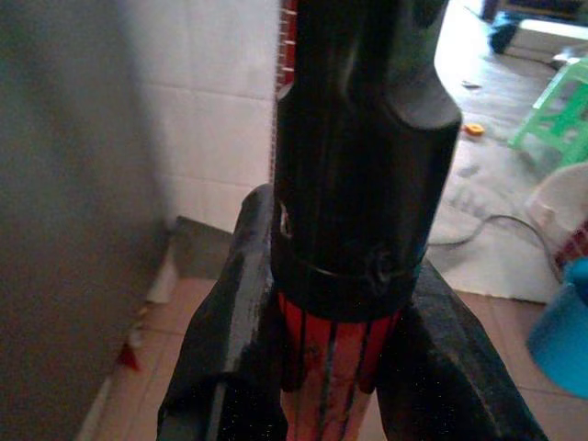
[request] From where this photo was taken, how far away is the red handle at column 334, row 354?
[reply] It's roughly 6.3 cm from the lens.
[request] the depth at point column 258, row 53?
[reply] I'd estimate 67.7 cm.
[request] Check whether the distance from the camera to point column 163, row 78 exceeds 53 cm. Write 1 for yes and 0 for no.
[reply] 1
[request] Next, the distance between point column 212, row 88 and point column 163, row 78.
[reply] roughly 9.8 cm
